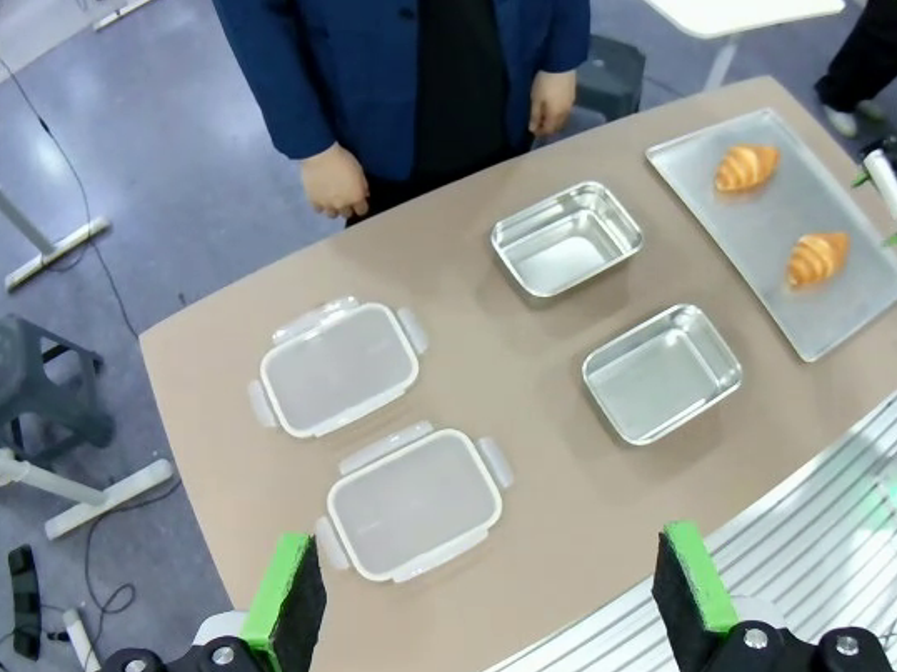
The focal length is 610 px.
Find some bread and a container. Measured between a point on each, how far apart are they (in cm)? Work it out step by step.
Bread: pixel (747, 167), depth ≈ 84.1 cm
Container: pixel (414, 501), depth ≈ 69.4 cm
Offset across the image ≈ 67.6 cm
Depth offset = 84.1 - 69.4 = 14.7 cm
Straight-line distance = √(offset across the image² + depth offset²) = √(67.6² + 14.7²) = 69.2 cm
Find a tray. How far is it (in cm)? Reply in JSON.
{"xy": [754, 225], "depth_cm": 85.3}
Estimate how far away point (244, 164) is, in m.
1.940
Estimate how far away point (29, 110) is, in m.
2.080
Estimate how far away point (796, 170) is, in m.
0.902
